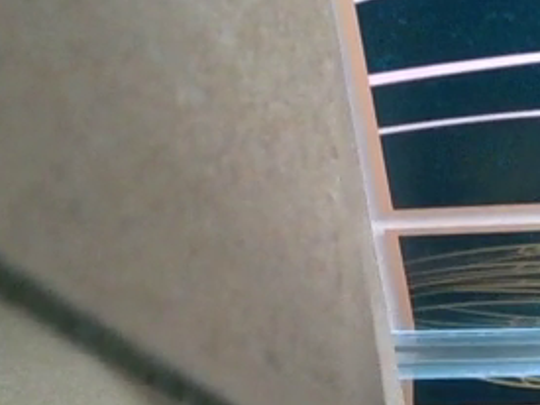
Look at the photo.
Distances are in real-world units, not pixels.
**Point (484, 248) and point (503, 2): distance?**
About 29.6 cm.

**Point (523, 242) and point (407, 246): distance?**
About 10.4 cm.

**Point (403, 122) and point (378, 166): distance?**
About 5.4 cm.

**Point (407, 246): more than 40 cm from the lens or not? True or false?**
True.

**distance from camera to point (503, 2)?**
About 44.8 cm.

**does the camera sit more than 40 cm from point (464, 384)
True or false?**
True.

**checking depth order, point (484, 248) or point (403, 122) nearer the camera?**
Point (403, 122).

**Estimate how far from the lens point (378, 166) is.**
About 59.6 cm.

